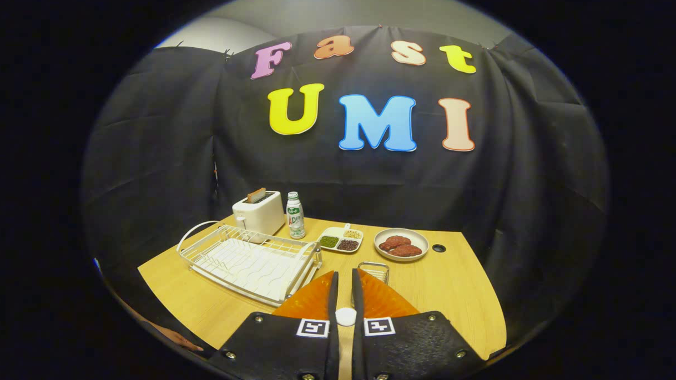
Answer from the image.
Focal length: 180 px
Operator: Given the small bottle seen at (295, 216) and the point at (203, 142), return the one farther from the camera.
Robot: point at (203, 142)
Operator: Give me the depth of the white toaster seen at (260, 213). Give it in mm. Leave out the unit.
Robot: 602
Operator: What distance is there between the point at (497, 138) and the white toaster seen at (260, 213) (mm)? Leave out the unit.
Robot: 1134
